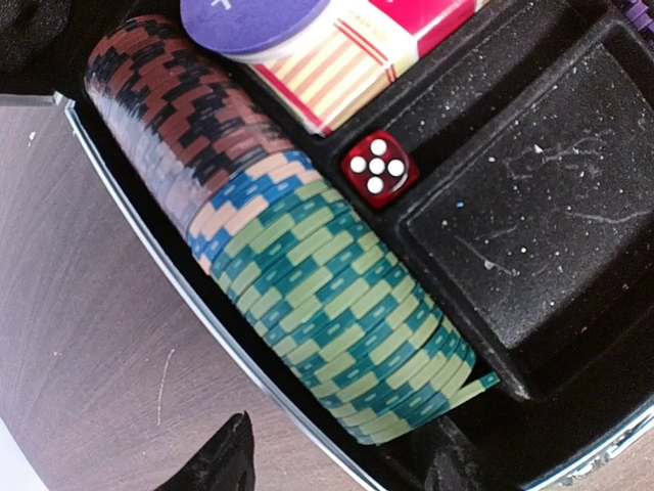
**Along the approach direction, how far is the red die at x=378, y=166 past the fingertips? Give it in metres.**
0.023 metres

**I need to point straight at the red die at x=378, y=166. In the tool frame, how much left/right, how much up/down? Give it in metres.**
right by 0.009 metres and up by 0.072 metres

